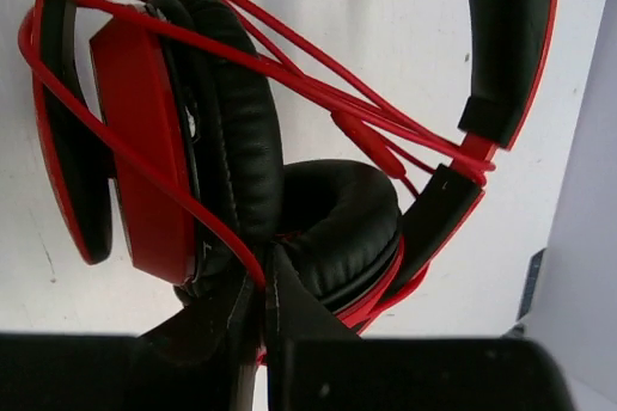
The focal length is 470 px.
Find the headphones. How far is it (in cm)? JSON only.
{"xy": [184, 139], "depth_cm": 12.9}
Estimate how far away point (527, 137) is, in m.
0.464
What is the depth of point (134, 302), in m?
0.270
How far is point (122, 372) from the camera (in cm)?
3.3
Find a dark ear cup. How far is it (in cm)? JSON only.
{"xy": [338, 224], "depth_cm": 15.0}
